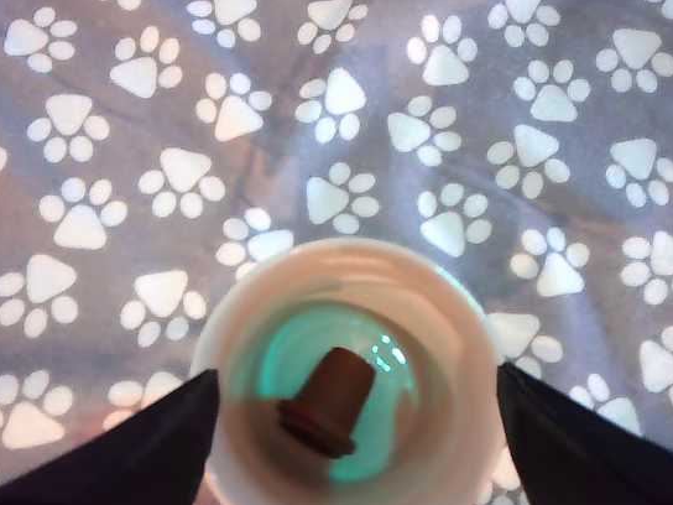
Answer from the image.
The camera's distance to the surface at x=372, y=94 comes out to 24.6 cm.
The brown coffee capsule at x=327, y=400 has a depth from the camera of 18.9 cm.
The surface at x=241, y=155 lies at roughly 23.8 cm from the camera.
In the depth comparison of the surface at x=278, y=43 and the surface at x=76, y=395, the closer one is the surface at x=76, y=395.
